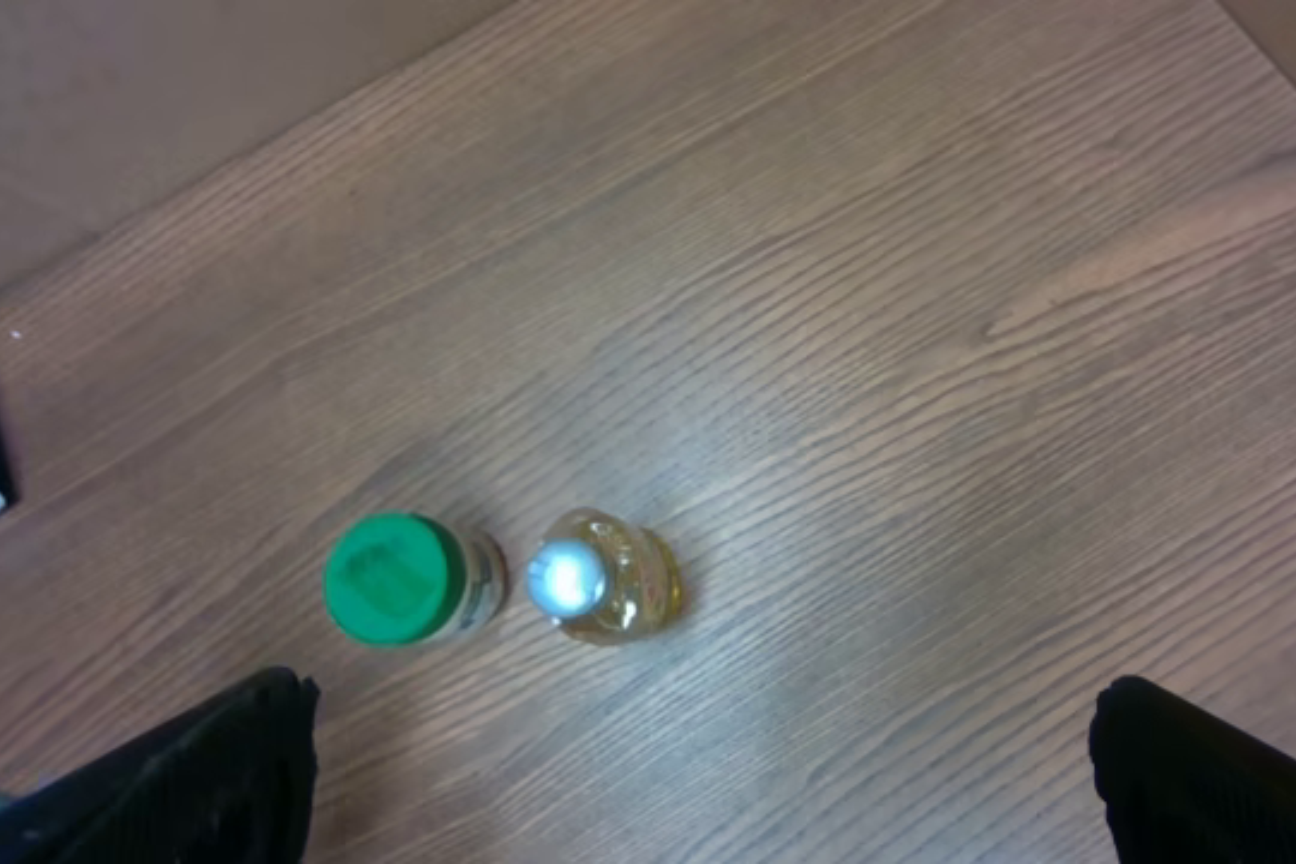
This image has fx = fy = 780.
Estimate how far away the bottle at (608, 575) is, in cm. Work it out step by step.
Physical size: about 6.0 cm
Endpoints: (584, 639), (628, 524)
Size in the image = sqrt((628 - 584)^2 + (639 - 524)^2) = 123 px
Depth = focal length * physical size / size in the image = 780 * 6.0 / 123 = 38.0 cm
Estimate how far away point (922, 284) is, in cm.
48.1
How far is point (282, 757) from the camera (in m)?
0.084
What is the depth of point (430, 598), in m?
0.382
